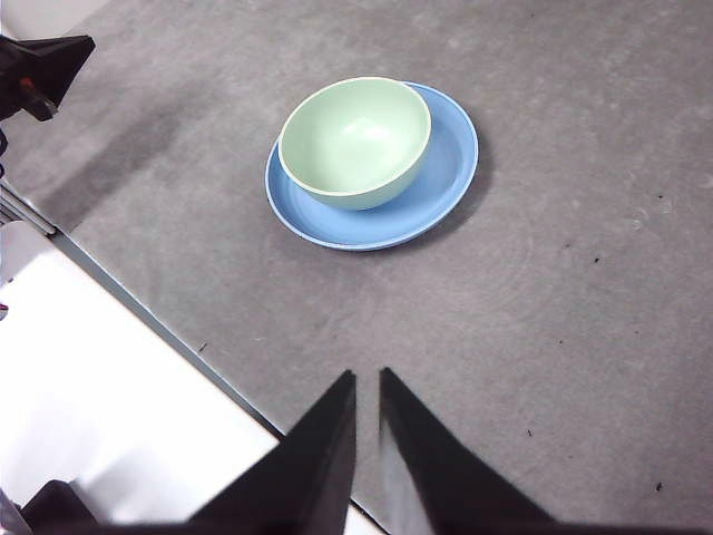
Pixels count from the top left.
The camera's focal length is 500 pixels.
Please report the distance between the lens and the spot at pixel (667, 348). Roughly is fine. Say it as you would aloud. fourteen inches
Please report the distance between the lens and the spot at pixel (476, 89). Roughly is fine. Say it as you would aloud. twenty inches
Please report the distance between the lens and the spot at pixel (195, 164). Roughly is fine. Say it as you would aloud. twenty-one inches
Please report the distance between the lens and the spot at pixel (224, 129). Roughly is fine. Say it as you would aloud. twenty-two inches
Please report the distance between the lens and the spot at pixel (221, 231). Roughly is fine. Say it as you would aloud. nineteen inches
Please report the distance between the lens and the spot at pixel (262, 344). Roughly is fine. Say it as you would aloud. sixteen inches
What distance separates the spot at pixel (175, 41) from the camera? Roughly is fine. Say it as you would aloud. twenty-six inches
